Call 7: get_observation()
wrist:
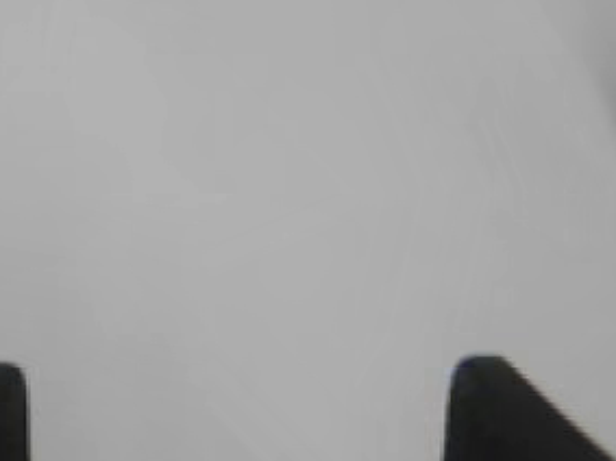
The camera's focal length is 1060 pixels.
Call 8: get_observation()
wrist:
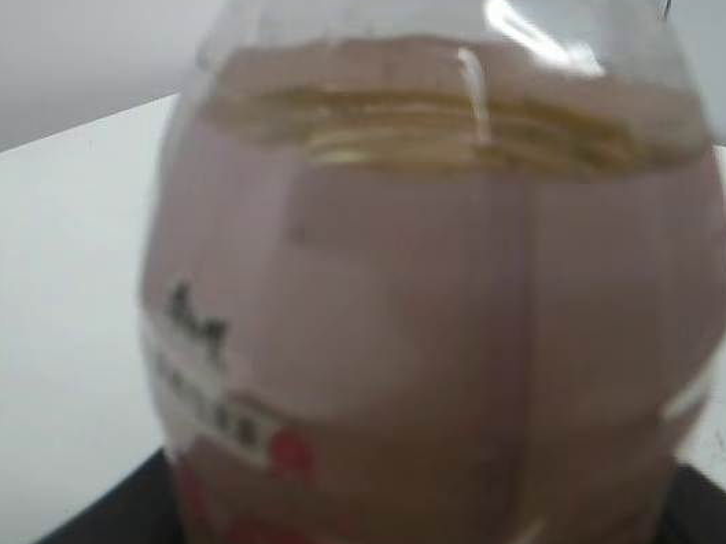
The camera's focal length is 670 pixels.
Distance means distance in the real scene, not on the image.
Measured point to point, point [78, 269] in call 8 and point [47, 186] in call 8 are 8.2 cm apart.
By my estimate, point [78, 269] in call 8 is 30.3 cm from the camera.
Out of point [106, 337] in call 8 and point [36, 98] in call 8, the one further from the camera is point [36, 98] in call 8.
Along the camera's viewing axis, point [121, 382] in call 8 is 24.8 cm out.
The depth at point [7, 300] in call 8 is 27.7 cm.
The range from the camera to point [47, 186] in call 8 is 35.9 cm.
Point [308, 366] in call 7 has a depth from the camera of 40.2 cm.
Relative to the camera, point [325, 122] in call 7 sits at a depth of 49.1 cm.
